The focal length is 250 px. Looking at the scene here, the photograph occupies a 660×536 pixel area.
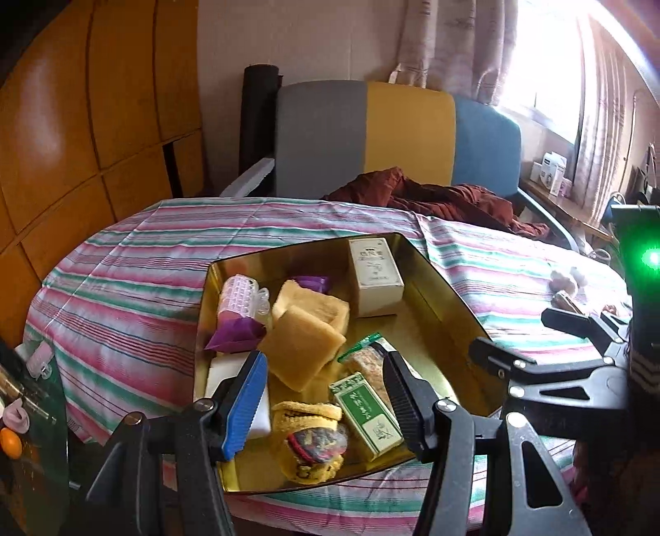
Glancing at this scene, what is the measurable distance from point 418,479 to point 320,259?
295mm

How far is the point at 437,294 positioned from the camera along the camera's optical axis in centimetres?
29.5

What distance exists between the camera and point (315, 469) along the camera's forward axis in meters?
0.136

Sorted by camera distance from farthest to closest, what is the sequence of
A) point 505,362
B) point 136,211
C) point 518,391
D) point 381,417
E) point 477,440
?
point 136,211 → point 381,417 → point 505,362 → point 518,391 → point 477,440

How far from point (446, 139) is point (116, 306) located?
118.2 cm

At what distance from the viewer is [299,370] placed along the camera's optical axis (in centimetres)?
20.5

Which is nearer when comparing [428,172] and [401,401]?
[401,401]

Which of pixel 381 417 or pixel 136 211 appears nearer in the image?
pixel 381 417

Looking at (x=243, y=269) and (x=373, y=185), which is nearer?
(x=243, y=269)

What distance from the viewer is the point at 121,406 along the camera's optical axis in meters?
0.198

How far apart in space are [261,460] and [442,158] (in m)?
1.115

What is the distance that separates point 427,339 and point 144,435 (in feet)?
0.944

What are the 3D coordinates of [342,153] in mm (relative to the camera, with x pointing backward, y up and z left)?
(-923, 547, -76)

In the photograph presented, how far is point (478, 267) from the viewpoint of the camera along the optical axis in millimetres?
386

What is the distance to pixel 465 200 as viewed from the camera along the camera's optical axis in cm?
59.3

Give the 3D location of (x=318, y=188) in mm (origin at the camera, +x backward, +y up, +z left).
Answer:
(-1016, 423, 24)

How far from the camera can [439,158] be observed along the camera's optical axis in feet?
2.856

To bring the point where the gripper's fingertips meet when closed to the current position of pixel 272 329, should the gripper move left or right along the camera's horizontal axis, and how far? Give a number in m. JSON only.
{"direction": "left", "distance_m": 0.043}

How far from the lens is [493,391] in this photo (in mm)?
201

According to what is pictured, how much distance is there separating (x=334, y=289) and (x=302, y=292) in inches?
3.28

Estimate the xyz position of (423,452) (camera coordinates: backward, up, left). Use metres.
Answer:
(-0.063, -0.051, -0.031)

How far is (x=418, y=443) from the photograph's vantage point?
67 mm

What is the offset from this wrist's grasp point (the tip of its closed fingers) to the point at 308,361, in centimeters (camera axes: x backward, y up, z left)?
(-7.5, -2.6, 1.3)

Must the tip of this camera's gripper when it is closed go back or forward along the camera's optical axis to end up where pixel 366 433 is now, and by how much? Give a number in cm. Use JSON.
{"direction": "forward", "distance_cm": 3.7}

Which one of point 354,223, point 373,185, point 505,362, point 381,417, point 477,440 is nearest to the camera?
point 477,440

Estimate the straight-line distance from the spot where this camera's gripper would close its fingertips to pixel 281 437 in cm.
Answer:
8.7

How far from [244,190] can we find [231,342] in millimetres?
625
